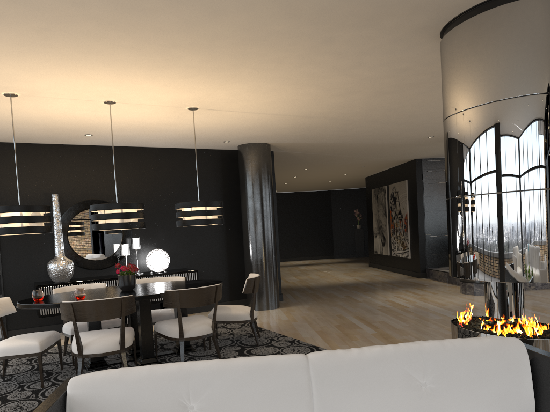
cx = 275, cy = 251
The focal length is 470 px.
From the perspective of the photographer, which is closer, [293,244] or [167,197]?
[167,197]

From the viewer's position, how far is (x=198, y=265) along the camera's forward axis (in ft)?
26.0

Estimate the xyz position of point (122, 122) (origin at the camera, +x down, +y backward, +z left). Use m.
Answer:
(-1.58, -5.81, 1.87)

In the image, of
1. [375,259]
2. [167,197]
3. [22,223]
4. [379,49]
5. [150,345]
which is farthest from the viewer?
[375,259]

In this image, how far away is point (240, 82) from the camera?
449 cm

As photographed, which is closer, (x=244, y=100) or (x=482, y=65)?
(x=482, y=65)

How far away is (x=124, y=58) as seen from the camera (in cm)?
373

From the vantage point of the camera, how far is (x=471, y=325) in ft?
11.7

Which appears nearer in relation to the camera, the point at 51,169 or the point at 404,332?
the point at 404,332

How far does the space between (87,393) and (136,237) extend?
19.1 feet

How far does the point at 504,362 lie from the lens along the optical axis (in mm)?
2015

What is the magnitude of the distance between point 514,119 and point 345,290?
6800mm

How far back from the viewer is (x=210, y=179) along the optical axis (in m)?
8.01

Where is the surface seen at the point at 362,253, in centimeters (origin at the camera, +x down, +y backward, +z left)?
(8, -1857, -344)

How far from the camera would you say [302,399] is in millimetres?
1904

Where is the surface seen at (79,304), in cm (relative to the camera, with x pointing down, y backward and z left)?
(46, -410, 169)

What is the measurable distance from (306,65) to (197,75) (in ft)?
3.17

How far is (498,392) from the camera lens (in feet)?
6.54

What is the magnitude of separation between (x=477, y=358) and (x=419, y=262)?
364 inches

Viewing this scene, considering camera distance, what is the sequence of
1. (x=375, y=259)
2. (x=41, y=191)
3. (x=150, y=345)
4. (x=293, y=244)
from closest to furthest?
(x=150, y=345) → (x=41, y=191) → (x=375, y=259) → (x=293, y=244)

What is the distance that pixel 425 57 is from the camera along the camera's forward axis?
13.4ft

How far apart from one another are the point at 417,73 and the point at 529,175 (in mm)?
1982

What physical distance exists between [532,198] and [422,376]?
167 centimetres
